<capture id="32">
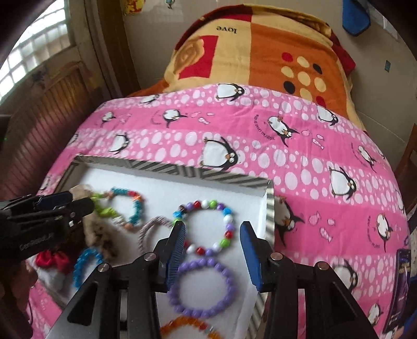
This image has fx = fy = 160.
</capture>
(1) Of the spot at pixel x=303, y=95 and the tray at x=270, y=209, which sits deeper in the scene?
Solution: the spot at pixel x=303, y=95
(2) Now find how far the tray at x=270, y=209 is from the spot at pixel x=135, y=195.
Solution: about 16.4 cm
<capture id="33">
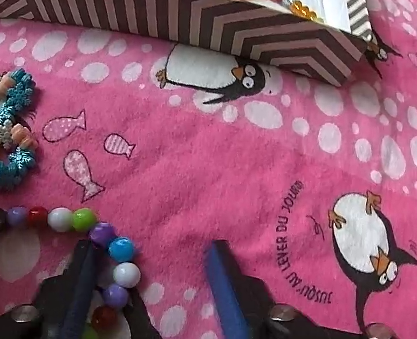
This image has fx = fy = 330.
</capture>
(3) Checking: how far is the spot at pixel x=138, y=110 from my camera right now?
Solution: about 14.6 cm
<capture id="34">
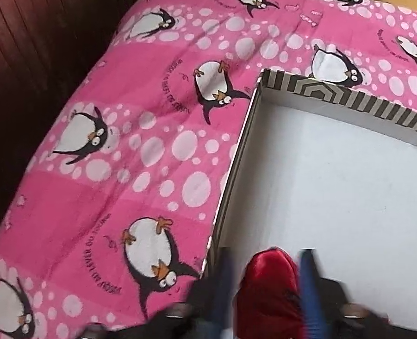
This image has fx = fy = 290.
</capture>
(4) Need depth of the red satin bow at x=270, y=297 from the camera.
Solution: about 11.8 cm
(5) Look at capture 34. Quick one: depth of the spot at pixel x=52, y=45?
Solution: about 32.4 cm
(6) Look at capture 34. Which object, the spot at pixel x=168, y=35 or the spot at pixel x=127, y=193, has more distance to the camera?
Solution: the spot at pixel x=168, y=35
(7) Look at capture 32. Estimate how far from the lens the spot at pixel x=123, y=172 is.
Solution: about 22.1 cm
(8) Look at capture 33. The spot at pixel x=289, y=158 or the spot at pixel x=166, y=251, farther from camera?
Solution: the spot at pixel x=289, y=158
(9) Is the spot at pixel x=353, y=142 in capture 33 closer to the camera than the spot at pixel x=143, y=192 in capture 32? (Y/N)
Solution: Y
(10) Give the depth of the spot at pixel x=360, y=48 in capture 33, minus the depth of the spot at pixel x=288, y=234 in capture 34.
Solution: -3.0 cm
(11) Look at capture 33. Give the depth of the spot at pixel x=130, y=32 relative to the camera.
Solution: about 16.4 cm
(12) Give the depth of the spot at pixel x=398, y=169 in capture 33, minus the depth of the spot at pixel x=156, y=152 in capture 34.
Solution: -4.9 cm
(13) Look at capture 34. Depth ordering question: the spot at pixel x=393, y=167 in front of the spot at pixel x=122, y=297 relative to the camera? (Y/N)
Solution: N
